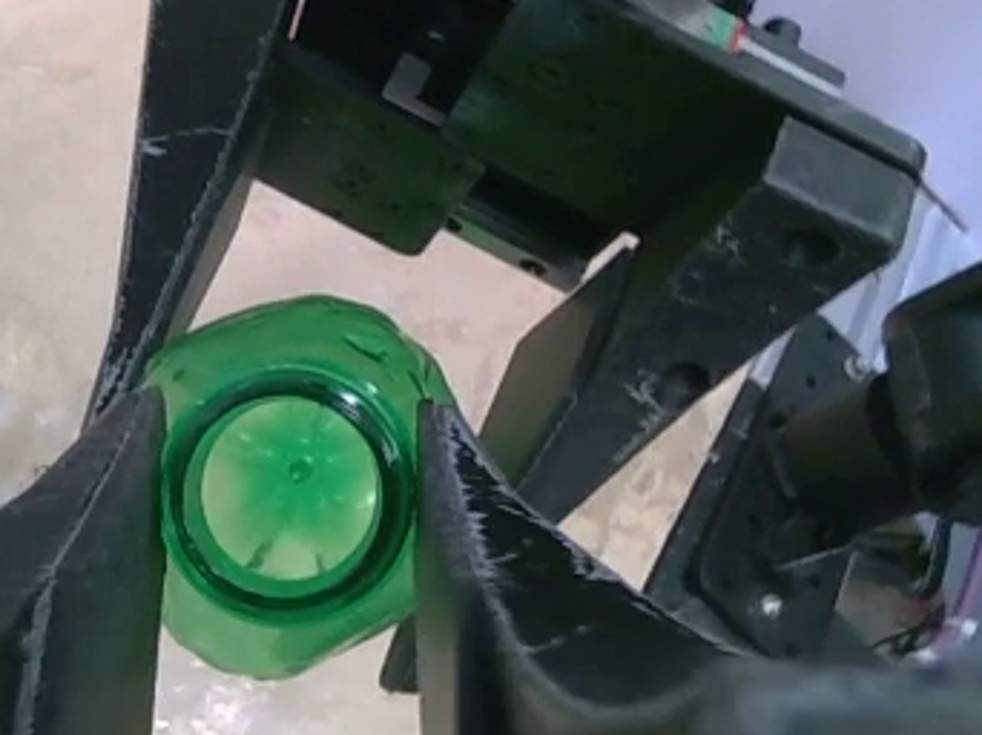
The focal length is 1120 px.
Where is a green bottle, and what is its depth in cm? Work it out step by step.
Location: (291, 397)
Endpoints: (296, 301), (317, 662)
Apparent span = √((317 − 296)² + (662 − 301)²) = 362 px
Real span ≈ 4.7 cm
Distance from the camera = focal length × real span ÷ apparent span = 1120 × 4.7 ÷ 362 = 14.5 cm
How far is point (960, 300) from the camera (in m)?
0.441
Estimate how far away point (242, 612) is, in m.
0.133
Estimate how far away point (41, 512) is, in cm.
10.2
